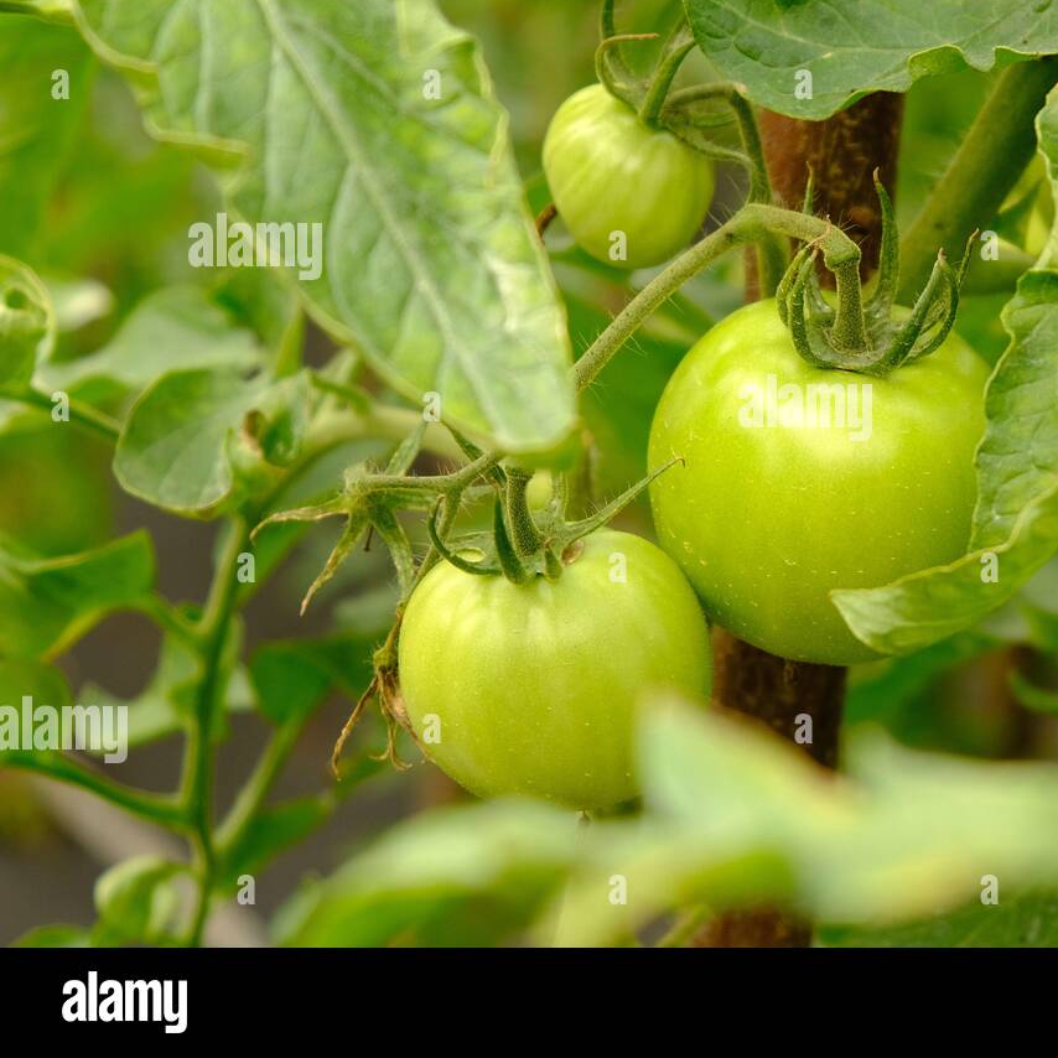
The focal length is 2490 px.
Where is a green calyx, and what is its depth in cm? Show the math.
Pixel: (680, 108)
Edges: (600, 14), (771, 185)
Size in the image = √((771 − 600)² + (185 − 14)²) = 242 px
Actual size ≈ 4.8 cm
Distance = focal length × actual size / size in the image = 2490 × 4.8 / 242 = 49.4 cm
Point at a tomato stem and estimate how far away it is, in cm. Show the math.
Pixel: (699, 260)
Edges: (577, 361), (812, 216)
Size in the image = √((812 − 577)² + (361 − 216)²) = 276 px
Actual size ≈ 4.9 cm
Distance = focal length × actual size / size in the image = 2490 × 4.9 / 276 = 44.2 cm
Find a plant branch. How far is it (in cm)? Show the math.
Pixel: (205, 716)
Edges: (192, 943), (234, 514)
Size in the image = √((234 − 192)² + (943 − 514)²) = 431 px
Actual size ≈ 10.2 cm
Distance = focal length × actual size / size in the image = 2490 × 10.2 / 431 = 58.9 cm
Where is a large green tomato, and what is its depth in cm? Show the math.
Pixel: (810, 478)
Edges: (659, 537), (981, 414)
Size in the image = √((981 − 659)² + (537 − 414)²) = 345 px
Actual size ≈ 6.1 cm
Distance = focal length × actual size / size in the image = 2490 × 6.1 / 345 = 44.0 cm
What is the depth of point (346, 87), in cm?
38.5
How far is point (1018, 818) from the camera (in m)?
0.276
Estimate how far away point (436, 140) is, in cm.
38.1
